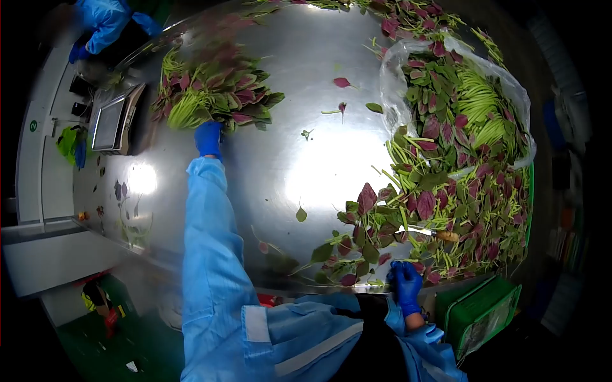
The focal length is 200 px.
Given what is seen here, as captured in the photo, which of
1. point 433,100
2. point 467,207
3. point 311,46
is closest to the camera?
point 433,100

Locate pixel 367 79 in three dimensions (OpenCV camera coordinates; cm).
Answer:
(19.6, -30.5, 47.6)

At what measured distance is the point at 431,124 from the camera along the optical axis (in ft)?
1.321

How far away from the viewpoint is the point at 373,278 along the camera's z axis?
0.479 m

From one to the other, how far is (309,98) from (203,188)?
14.13 inches

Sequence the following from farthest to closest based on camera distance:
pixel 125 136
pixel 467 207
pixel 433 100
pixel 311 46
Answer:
pixel 125 136 > pixel 311 46 > pixel 467 207 > pixel 433 100

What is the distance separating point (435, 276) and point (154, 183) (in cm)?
100.2

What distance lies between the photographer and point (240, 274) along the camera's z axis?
0.879 ft

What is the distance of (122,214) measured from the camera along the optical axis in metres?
0.638

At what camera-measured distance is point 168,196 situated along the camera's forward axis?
23.01 inches

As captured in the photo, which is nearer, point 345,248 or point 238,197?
point 345,248

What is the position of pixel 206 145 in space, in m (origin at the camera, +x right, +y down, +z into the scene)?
(-0.225, -0.099, 0.430)

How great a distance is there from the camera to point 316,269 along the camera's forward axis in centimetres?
49.9

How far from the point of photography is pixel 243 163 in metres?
0.532

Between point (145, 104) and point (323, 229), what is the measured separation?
92.5 cm

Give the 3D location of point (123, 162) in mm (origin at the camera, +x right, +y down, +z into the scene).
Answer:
(-831, -114, 642)

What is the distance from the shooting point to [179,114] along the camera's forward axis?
0.501m

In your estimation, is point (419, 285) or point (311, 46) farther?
point (311, 46)

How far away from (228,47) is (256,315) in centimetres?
61.7

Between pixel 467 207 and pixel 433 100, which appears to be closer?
pixel 433 100

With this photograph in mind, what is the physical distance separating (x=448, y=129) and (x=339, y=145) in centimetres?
30.8

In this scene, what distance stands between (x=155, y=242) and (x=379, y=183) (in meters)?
0.811

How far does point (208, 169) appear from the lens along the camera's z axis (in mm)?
384
